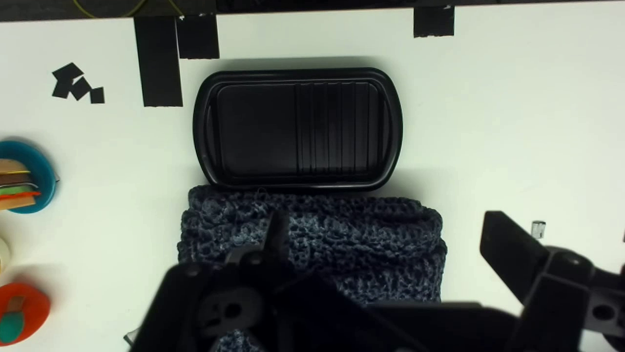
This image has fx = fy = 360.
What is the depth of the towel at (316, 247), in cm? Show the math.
True size ≈ 32.4 cm
Opposite edges: (181, 239), (445, 255)
Size in pixels = √((445 − 181)² + (255 − 239)²) = 264 px
Depth = focal length × true size ÷ size in pixels = 360 × 32.4 ÷ 264 = 44.2 cm
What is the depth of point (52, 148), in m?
0.49
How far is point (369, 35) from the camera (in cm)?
44.4
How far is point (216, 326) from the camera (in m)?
0.11
